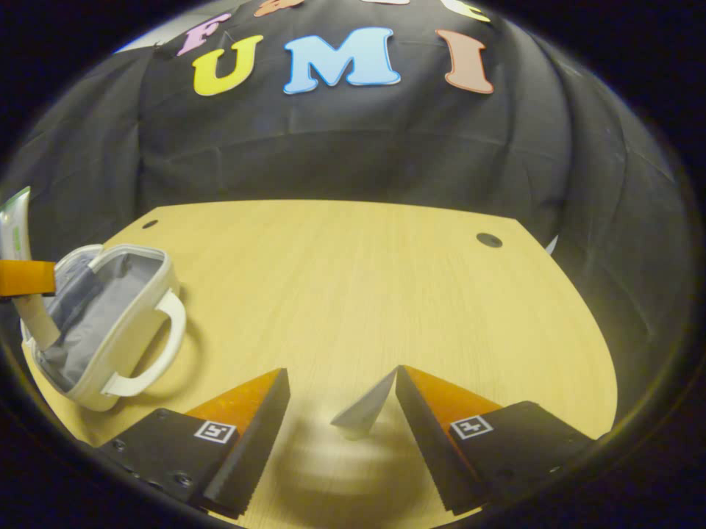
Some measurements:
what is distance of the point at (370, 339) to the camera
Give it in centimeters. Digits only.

23.1

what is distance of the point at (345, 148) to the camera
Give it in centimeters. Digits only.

56.3

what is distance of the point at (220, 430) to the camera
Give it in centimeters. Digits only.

5.8

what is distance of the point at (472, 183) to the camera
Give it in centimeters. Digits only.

55.7

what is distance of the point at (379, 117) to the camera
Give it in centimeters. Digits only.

49.3

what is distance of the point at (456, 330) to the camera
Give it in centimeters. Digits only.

23.7

